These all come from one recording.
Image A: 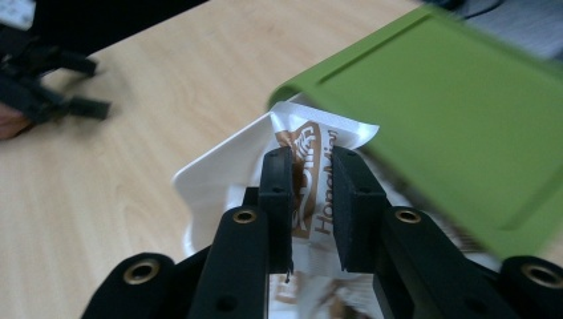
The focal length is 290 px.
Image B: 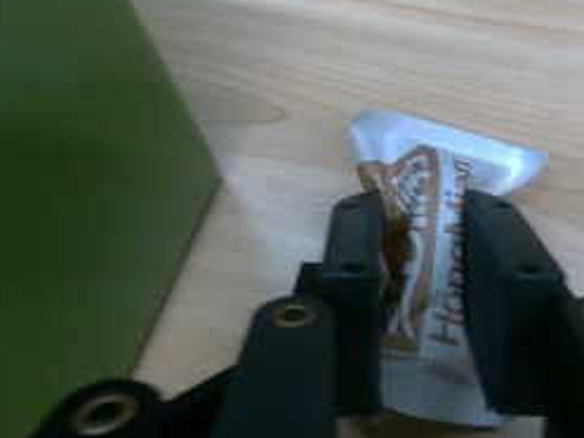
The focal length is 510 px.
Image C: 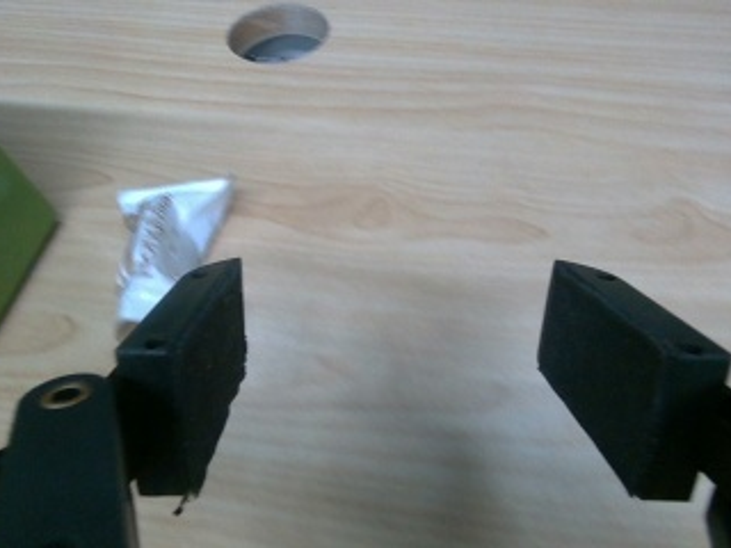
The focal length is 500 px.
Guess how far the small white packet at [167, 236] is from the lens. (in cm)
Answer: 16.4 cm.
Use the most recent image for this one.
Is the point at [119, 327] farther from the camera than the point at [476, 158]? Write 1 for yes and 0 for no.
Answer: 0
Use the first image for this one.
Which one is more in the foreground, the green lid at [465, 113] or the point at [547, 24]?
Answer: The green lid at [465, 113].
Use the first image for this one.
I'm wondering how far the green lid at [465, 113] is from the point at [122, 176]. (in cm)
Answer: 30.7 cm.
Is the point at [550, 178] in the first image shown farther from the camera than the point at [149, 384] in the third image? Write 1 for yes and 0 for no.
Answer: 1
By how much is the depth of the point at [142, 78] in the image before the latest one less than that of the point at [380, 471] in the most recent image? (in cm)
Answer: 3.6 cm.
